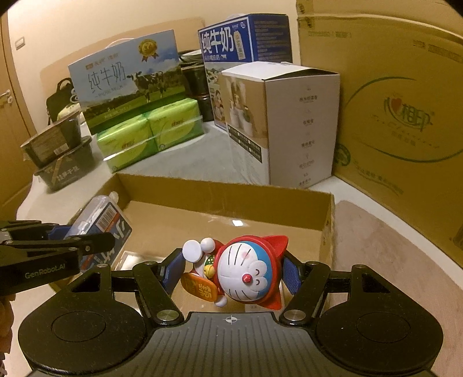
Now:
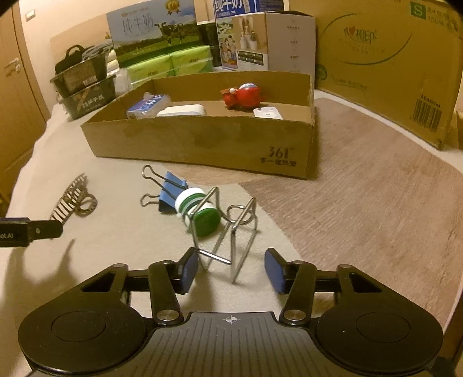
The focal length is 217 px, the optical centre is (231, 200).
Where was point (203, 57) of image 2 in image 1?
[190, 117]
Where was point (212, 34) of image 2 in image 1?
[202, 80]
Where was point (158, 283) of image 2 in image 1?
on the gripper
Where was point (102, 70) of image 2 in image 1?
[75, 134]
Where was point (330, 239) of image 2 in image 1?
out of view
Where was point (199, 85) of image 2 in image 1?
[174, 192]
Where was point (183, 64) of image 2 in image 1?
[164, 129]
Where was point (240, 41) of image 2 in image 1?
[230, 113]
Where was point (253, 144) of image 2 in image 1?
out of view
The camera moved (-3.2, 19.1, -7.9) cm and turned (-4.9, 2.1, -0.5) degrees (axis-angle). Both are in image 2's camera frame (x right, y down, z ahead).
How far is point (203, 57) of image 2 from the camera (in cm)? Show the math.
Match in image 1: (190, 117)
Lens distortion: too large to triangulate
Depth: about 55.7 cm
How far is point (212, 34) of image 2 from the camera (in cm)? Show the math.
Match in image 1: (202, 80)
Lens distortion: too large to triangulate
Depth: about 58.3 cm
